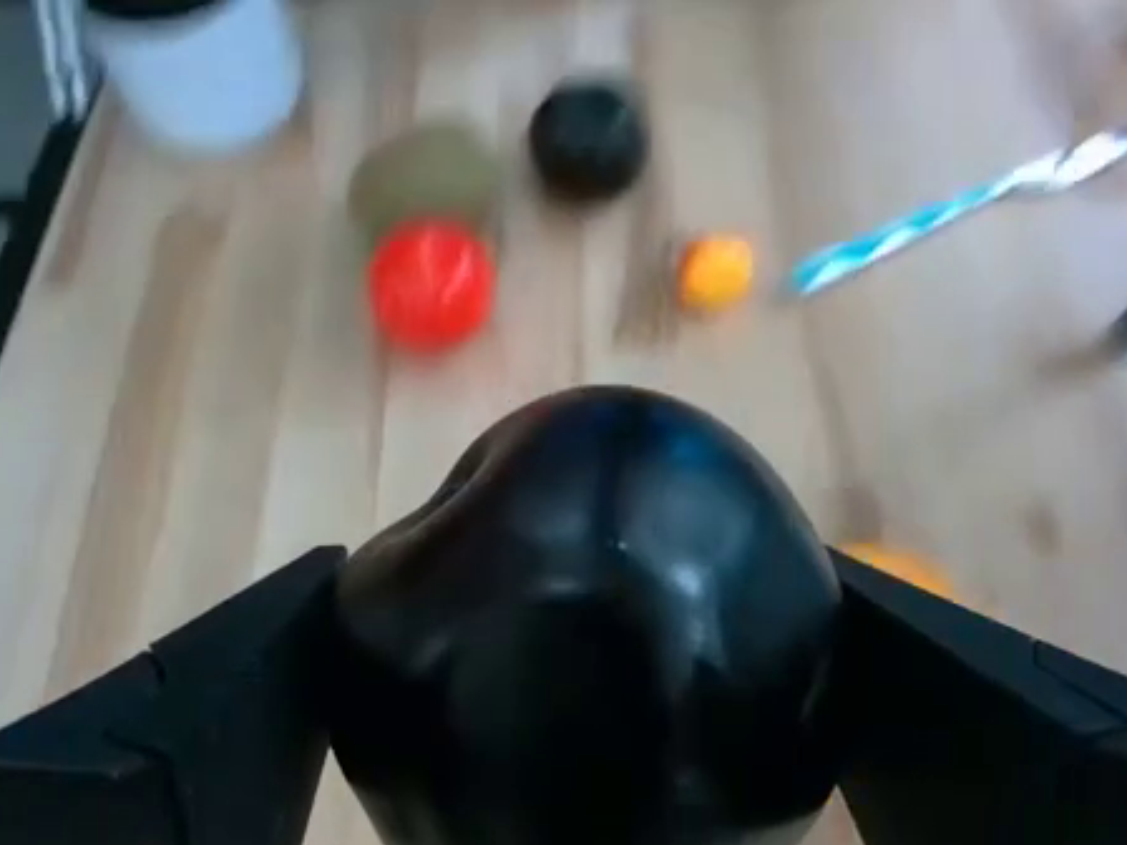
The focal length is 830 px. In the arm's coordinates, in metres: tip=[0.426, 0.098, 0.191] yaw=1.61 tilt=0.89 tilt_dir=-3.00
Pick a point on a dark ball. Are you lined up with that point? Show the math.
Dark ball: pixel (584, 640)
Spot straight below the gripper: (588, 589)
Gap right in the image: about 0.000 m
Gap up in the image: about -0.016 m
Image right, in the arm's axes = (cos(yaw), sin(yaw)) = (cos(1.61), sin(1.61)) = (-0.039, 0.999)
Image up, in the arm's axes = (-sin(yaw), cos(yaw)) = (-0.999, -0.039)
Move = gap right * image right + gap up * image up = 0.000 * (-0.039, 0.999) + (-0.016) * (-0.999, -0.039) = (0.016, 0.001) m
Goal = tip + move = (0.426, 0.098) + (0.016, 0.001) = (0.442, 0.099) m
Length of the move = sqrt(0.016^2 + 0.001^2) = 0.016 m
Lined up (within 0.02 m)? 0.016 < 0.02, so yes
